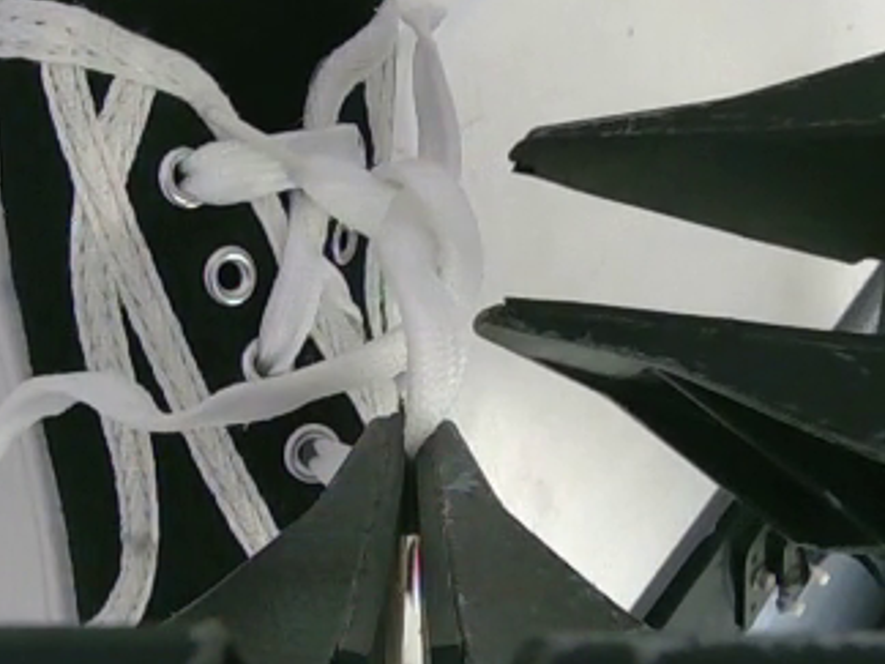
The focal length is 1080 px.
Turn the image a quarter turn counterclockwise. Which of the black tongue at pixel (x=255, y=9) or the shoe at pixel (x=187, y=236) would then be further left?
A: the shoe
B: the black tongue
B
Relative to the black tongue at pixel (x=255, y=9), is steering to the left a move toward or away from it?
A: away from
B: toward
B
